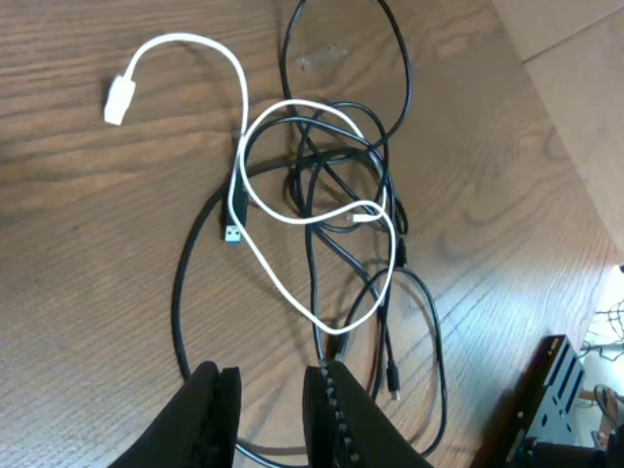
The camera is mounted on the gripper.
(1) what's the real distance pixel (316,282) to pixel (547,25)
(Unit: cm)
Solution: approx 67.3 centimetres
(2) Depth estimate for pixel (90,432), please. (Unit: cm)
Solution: It's roughly 23.5 centimetres from the lens.
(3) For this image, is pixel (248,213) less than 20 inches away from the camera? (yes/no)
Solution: Yes
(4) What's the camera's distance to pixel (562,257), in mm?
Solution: It's 692 millimetres away.
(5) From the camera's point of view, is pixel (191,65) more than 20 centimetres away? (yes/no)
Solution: Yes
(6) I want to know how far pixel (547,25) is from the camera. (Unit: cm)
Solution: The depth is 76.0 centimetres.
